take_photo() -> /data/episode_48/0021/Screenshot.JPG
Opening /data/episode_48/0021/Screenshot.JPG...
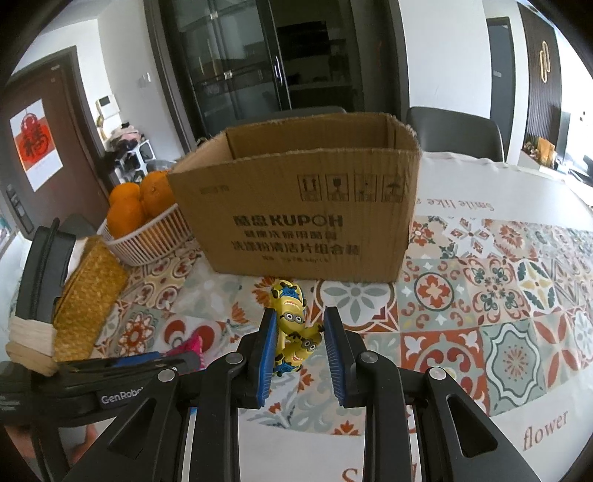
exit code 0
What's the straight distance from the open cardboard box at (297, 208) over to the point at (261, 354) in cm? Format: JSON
{"estimate_cm": 13.4}

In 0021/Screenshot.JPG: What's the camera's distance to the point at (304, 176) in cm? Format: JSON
{"estimate_cm": 16.4}

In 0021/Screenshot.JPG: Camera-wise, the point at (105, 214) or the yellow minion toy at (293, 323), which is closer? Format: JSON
{"estimate": "yellow minion toy at (293, 323)"}

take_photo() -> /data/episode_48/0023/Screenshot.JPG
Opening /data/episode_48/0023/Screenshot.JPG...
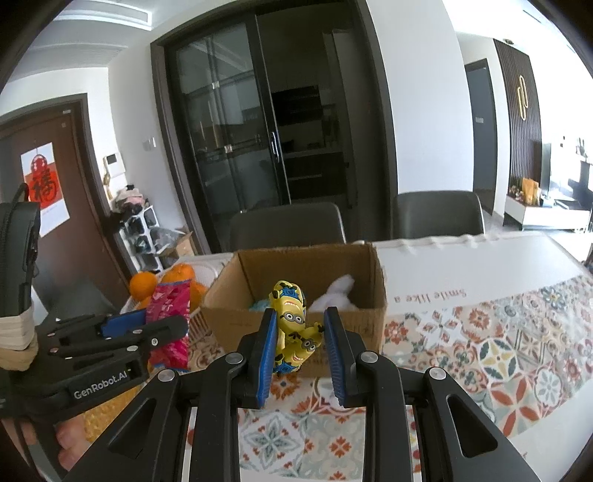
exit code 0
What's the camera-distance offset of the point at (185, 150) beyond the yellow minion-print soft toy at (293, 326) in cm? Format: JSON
{"estimate_cm": 133.2}

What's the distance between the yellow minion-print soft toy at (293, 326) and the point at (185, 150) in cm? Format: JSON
{"estimate_cm": 179.5}

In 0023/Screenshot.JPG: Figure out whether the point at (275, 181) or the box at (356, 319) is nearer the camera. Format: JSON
{"estimate": "box at (356, 319)"}

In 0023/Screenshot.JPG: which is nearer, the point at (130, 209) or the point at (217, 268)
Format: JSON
{"estimate": "point at (217, 268)"}

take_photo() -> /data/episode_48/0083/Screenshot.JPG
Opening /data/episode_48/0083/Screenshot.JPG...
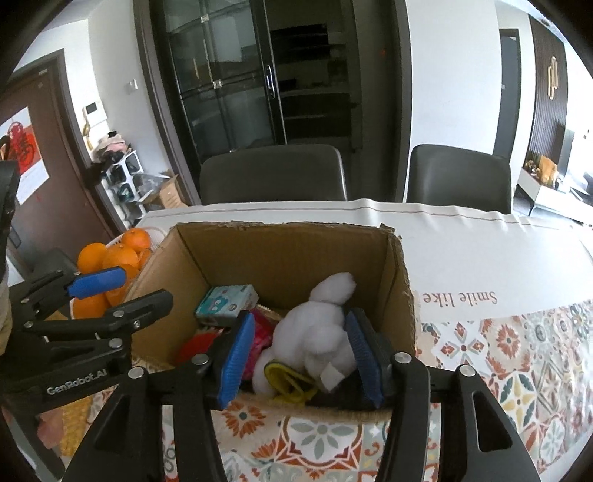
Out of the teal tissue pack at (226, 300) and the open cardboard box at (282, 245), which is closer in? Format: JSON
{"estimate": "open cardboard box"}

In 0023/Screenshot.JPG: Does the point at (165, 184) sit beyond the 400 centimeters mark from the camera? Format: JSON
{"estimate": false}

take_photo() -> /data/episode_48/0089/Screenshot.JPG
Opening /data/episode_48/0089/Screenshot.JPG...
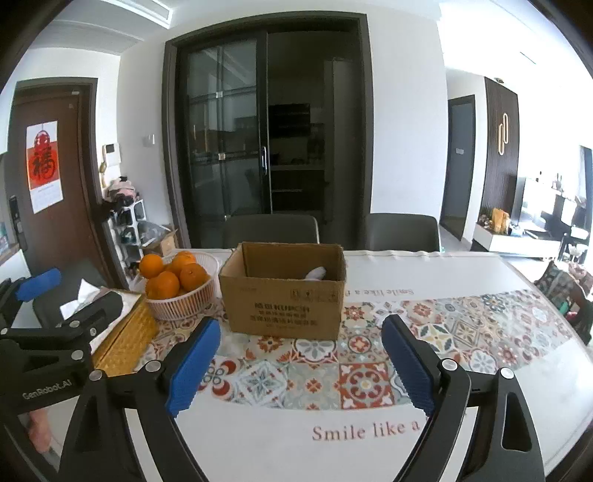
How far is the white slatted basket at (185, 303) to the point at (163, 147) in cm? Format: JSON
{"estimate_cm": 156.5}

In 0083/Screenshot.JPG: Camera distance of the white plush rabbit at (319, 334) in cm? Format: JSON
{"estimate_cm": 17.6}

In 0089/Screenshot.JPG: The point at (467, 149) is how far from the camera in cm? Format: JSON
{"estimate_cm": 224.5}

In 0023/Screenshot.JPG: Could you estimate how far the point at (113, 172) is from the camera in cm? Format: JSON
{"estimate_cm": 134.6}

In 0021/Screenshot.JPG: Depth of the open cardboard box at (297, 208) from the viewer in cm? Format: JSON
{"estimate_cm": 18.8}

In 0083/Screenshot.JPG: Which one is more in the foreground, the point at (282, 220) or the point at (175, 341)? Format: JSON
{"estimate": "point at (175, 341)"}

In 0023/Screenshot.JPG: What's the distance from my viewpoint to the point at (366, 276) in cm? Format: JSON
{"estimate_cm": 36.6}

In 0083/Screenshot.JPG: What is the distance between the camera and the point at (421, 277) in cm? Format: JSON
{"estimate_cm": 32.2}

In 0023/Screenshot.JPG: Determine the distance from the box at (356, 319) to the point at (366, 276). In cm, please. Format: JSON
{"estimate_cm": 15.0}

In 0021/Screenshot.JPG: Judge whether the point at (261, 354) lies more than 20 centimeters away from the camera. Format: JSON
{"estimate": false}

